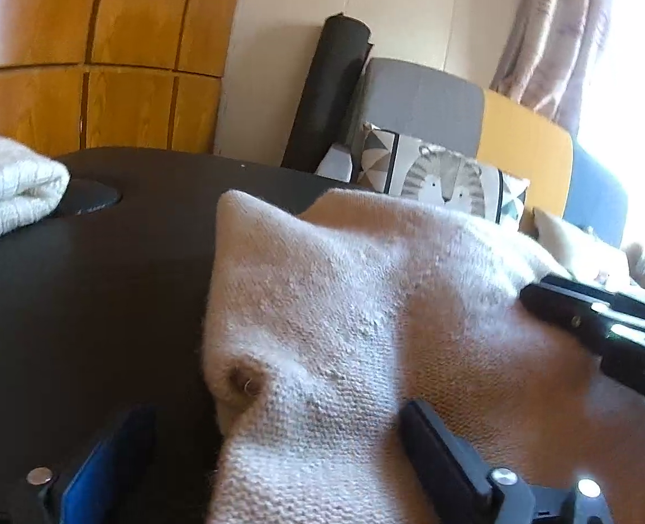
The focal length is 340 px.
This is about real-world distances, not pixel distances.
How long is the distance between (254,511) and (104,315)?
0.437 ft

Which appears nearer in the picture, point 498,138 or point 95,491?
point 95,491

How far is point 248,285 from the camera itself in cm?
13.2

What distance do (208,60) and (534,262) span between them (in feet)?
3.733

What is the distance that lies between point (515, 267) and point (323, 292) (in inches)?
4.66

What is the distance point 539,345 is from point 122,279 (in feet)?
0.738

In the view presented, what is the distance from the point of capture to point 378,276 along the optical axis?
0.155m

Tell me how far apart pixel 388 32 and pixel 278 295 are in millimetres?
1262

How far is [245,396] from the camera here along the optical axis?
3.83 inches

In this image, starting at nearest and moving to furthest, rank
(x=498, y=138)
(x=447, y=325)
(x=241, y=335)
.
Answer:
1. (x=241, y=335)
2. (x=447, y=325)
3. (x=498, y=138)

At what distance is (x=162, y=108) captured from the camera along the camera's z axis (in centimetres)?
80.7

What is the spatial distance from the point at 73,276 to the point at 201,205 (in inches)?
6.03

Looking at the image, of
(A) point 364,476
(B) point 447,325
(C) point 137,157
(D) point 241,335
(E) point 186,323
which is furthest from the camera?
(C) point 137,157

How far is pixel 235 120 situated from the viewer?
1.198 meters

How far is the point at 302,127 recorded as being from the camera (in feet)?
3.357

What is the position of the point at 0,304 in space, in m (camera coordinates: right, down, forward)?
(-0.179, 0.016, 0.130)

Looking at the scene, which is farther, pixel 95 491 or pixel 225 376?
pixel 225 376

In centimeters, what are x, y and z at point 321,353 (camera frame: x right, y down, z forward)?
(0.0, 3.0, 11.2)

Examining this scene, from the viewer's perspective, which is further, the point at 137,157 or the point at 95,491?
the point at 137,157

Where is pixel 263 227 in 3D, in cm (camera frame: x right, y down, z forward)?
(-2.7, -1.7, 16.1)

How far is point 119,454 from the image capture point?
73 mm

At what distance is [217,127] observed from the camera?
3.969 ft

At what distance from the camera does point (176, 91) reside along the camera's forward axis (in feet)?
2.780
